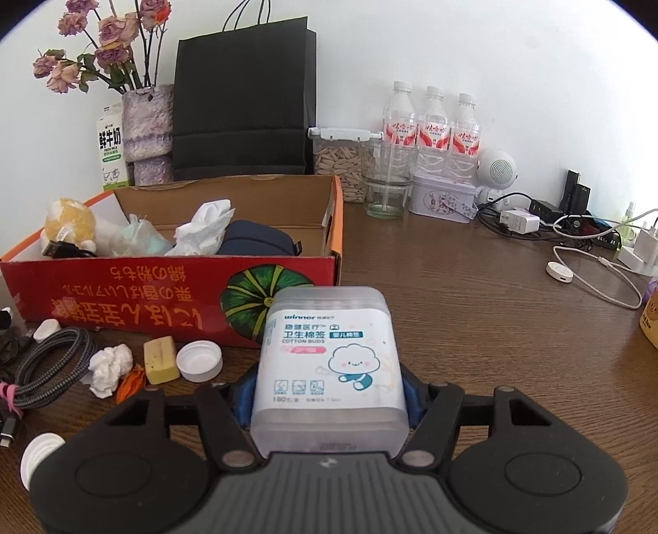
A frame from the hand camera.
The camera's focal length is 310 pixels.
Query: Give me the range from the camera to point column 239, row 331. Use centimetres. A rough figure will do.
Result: It's about 19 cm away.
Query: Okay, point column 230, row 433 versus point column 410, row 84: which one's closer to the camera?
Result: Point column 230, row 433 is nearer the lens.
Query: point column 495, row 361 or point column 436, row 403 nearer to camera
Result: Point column 436, row 403 is the nearer one.
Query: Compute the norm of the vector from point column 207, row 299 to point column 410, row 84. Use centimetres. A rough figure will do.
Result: roughly 50 cm
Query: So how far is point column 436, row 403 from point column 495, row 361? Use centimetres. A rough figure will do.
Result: I get 15 cm.
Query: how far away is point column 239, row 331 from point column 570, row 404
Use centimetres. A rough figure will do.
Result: 23 cm or so.
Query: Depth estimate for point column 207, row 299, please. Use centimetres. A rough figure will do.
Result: The depth is 17 cm.
